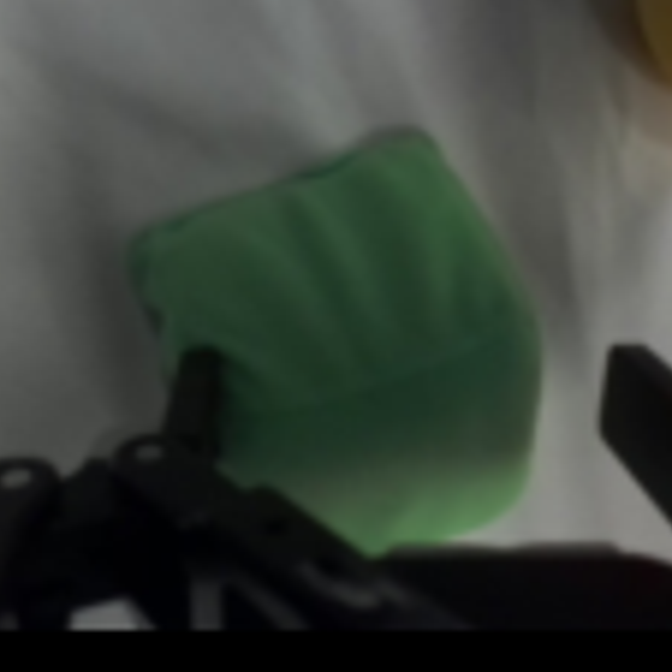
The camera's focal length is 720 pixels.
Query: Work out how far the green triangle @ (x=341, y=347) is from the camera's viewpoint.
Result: roughly 149 millimeters
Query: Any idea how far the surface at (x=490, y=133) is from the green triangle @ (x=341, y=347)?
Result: roughly 73 millimeters
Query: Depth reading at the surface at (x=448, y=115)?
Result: roughly 178 millimeters
